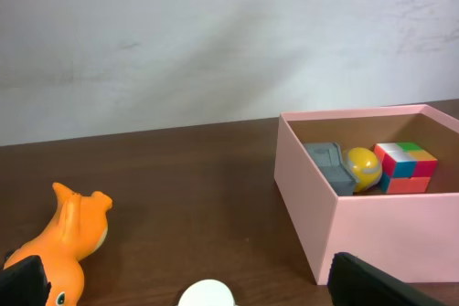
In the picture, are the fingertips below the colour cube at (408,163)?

yes

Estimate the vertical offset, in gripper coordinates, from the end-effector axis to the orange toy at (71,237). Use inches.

down by 4.4 inches

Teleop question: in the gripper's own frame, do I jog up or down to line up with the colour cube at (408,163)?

down

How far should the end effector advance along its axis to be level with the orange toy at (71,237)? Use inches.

approx. 5.8 inches

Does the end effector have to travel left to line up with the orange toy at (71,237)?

yes

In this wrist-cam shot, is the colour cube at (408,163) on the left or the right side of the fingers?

right

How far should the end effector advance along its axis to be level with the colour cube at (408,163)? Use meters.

approx. 0.250 meters

